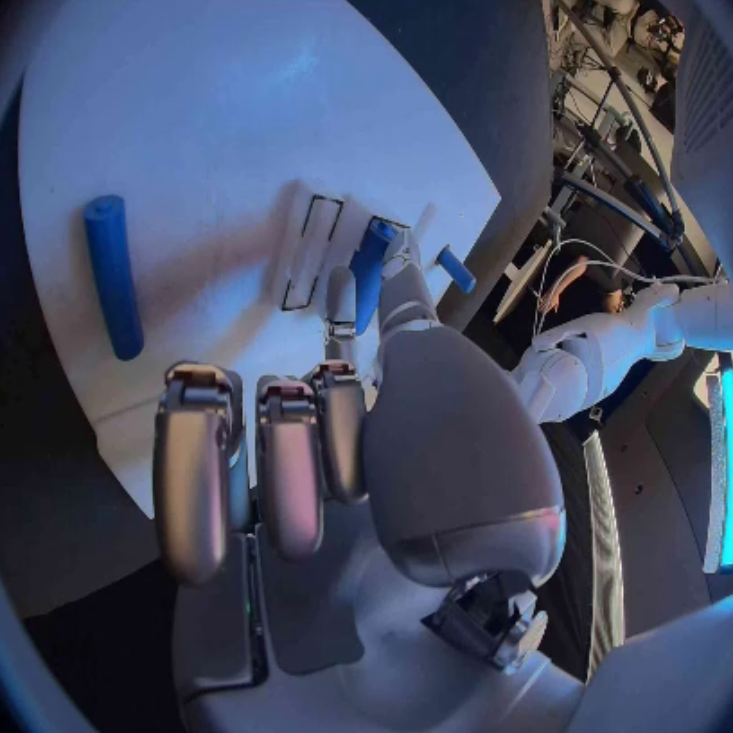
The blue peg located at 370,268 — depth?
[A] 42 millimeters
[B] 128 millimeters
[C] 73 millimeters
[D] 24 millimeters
[B] 128 millimeters
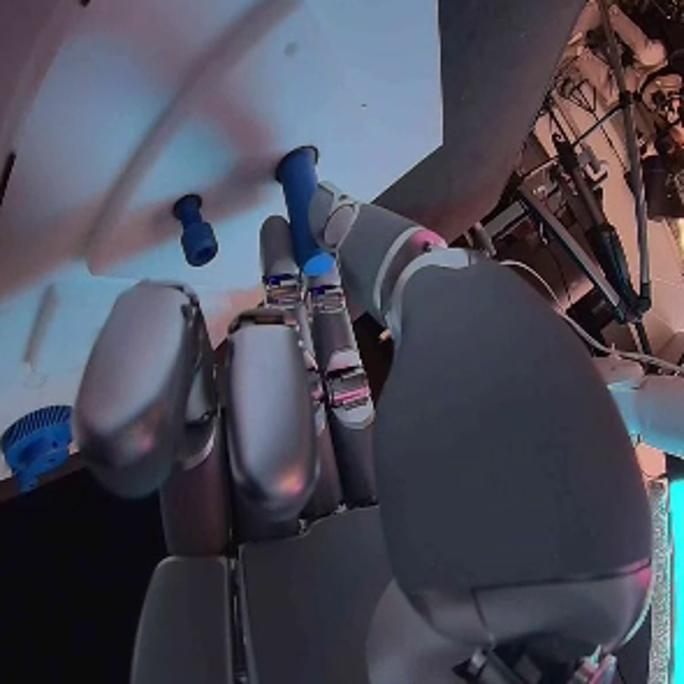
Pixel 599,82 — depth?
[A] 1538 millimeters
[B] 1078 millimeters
[A] 1538 millimeters
